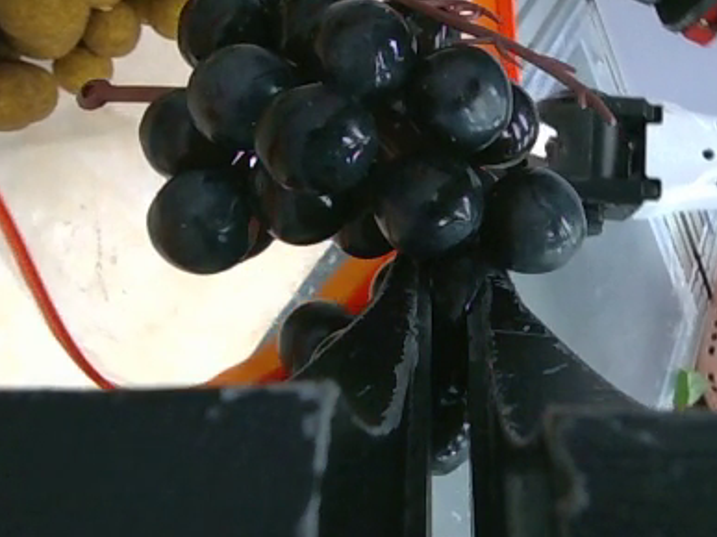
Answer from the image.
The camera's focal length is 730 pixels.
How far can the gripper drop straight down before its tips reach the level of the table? To bring its tips level with the table, the hand must descend 23 centimeters.
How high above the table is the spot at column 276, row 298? Relative to the table, the height of the spot at column 276, row 298 is 0 centimeters.
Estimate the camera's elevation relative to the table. The lens's height over the table is 31 centimeters.
